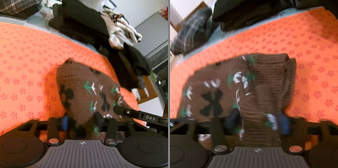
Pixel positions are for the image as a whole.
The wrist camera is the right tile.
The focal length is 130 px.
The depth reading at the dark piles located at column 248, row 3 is 298 mm.
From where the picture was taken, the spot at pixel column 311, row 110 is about 153 mm away.
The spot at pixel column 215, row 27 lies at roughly 501 mm from the camera.
